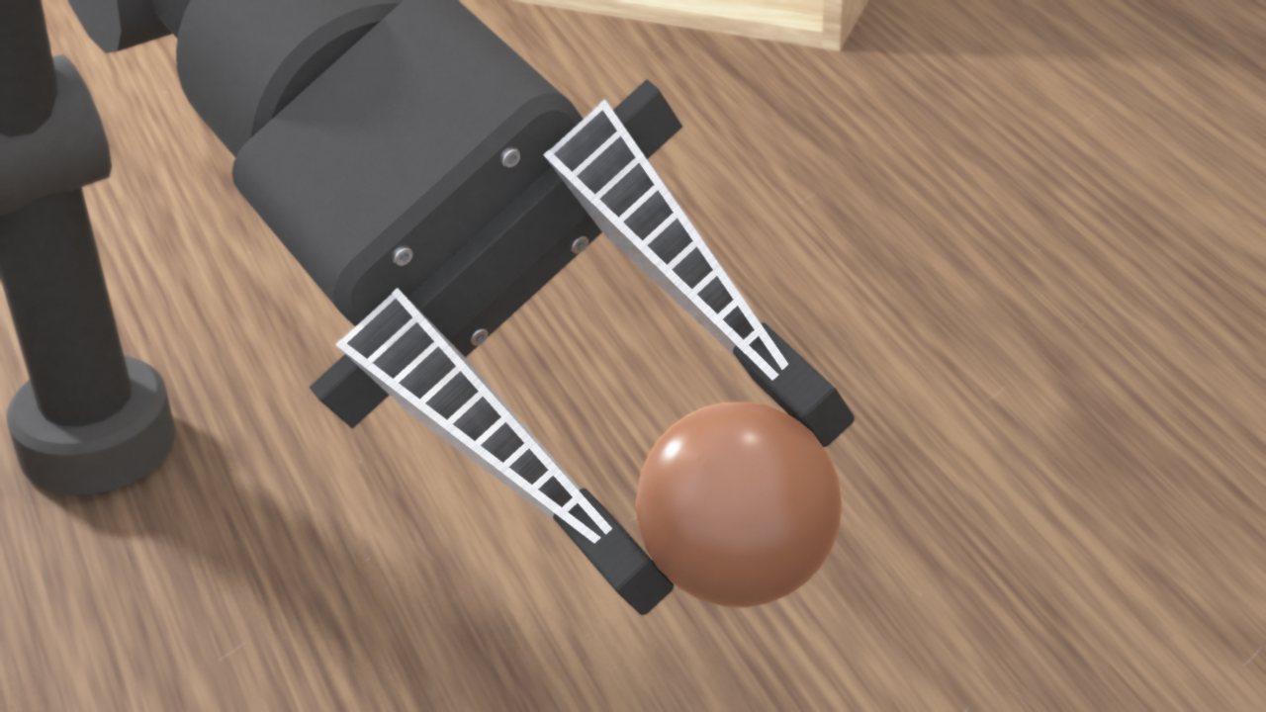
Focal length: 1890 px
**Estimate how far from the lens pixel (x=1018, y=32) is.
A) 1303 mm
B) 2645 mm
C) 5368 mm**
A) 1303 mm

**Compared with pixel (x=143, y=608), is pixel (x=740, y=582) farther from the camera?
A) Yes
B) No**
B) No

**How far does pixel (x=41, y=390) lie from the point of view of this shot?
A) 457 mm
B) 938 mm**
B) 938 mm

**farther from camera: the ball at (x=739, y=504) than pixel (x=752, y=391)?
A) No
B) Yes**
A) No

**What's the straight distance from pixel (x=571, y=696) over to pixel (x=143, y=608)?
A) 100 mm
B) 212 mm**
B) 212 mm

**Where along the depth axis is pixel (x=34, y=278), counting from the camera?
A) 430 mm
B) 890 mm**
B) 890 mm

